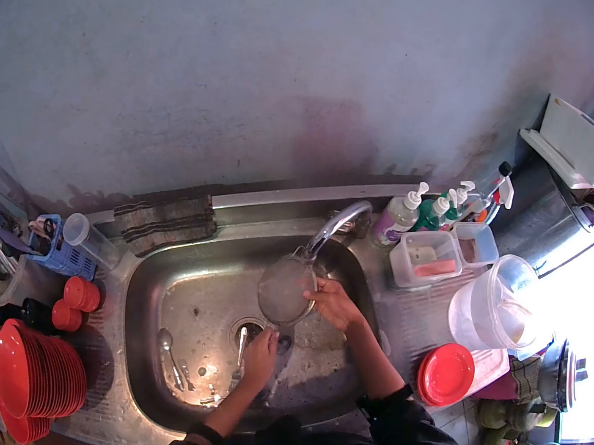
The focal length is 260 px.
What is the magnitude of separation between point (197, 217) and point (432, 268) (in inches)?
19.52

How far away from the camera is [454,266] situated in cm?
48.6

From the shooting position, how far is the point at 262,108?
447mm

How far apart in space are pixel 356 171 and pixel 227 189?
33.9 cm

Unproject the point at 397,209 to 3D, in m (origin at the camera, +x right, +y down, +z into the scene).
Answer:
(0.216, -0.029, 0.530)

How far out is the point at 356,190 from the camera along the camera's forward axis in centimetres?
56.1

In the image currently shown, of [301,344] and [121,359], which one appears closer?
[121,359]

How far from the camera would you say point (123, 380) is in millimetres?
379

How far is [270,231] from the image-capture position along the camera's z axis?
596 millimetres

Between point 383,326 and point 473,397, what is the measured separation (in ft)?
3.564

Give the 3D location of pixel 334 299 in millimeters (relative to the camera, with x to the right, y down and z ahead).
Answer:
(63, 128, 416)

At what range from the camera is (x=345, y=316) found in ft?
1.349

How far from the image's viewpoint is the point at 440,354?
1.501ft

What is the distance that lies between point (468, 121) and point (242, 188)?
62.1 centimetres

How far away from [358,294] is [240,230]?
319mm

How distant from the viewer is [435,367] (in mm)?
448

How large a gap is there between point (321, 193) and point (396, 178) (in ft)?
0.955

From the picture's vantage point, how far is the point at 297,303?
44.8 cm

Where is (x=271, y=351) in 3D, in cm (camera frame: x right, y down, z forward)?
(-4.8, 24.3, 45.0)

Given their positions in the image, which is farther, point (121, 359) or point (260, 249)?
point (260, 249)
